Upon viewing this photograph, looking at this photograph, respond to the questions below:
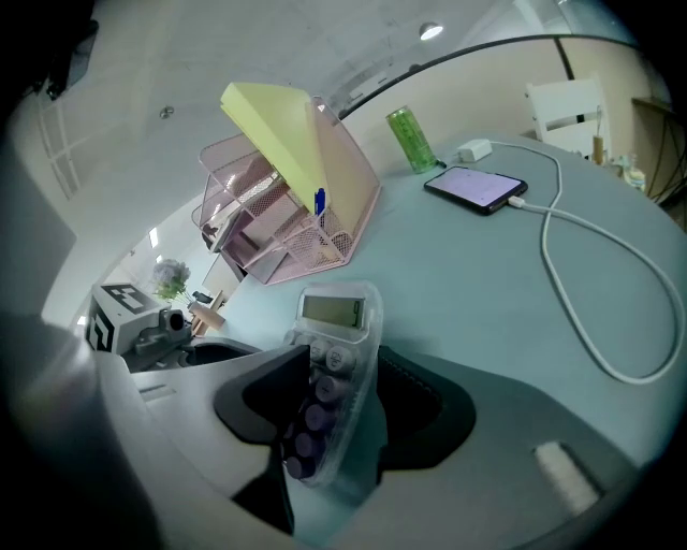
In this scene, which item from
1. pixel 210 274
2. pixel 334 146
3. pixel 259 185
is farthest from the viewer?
pixel 210 274

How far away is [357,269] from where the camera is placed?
0.730 ft

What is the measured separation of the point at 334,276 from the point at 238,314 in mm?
387

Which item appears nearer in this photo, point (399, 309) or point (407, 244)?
point (399, 309)

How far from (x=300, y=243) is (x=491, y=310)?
0.797 ft

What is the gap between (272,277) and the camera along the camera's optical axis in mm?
441

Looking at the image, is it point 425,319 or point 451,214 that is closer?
point 425,319

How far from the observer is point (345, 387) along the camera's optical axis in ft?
0.283

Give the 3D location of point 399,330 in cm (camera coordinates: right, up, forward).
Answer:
(4.5, -5.3, 12.6)

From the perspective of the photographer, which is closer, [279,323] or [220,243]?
[279,323]

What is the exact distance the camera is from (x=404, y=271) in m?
0.169

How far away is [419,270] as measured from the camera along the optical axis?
0.514ft

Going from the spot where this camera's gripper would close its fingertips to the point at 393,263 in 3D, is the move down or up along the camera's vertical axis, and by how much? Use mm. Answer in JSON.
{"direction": "up", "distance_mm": 57}

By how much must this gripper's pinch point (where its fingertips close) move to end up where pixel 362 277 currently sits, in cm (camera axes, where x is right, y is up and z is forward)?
(2.8, 3.9, 9.8)

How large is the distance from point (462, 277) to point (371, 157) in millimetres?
580

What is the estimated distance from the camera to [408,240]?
199mm

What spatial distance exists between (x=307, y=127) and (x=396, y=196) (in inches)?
8.57

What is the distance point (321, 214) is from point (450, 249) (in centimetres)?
16.6

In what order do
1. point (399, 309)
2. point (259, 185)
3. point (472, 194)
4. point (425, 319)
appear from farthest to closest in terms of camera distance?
point (259, 185)
point (472, 194)
point (399, 309)
point (425, 319)

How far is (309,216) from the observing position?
0.283 meters

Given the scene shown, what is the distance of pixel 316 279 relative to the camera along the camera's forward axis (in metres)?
0.272

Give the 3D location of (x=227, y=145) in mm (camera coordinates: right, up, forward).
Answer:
(-198, 202, 195)

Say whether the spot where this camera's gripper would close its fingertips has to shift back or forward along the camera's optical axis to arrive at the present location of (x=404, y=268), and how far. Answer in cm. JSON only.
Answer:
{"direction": "forward", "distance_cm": 6.6}

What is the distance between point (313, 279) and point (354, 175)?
0.777 feet

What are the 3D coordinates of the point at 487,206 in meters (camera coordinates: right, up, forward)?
(0.156, 0.066, 0.138)

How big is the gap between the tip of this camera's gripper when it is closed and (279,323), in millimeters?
179

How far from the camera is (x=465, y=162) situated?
0.791 feet
